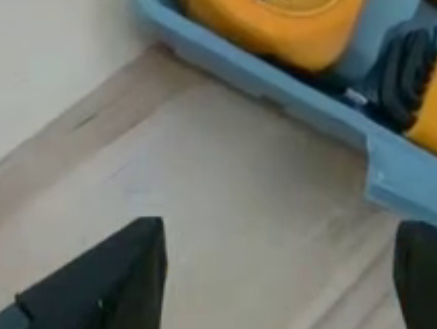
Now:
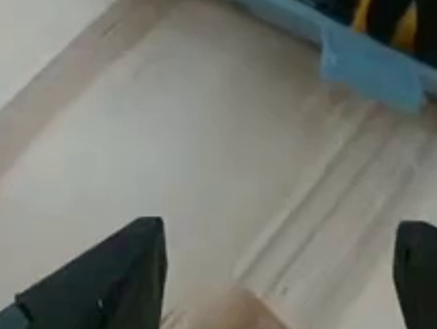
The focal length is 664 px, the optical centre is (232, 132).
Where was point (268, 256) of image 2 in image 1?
out of view
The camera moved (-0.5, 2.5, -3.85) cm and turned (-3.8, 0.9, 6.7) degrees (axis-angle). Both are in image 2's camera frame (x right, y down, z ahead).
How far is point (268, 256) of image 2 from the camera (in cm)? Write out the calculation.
Same point in image 1: out of view, so can't triangulate
Depth ≈ 23.6 cm
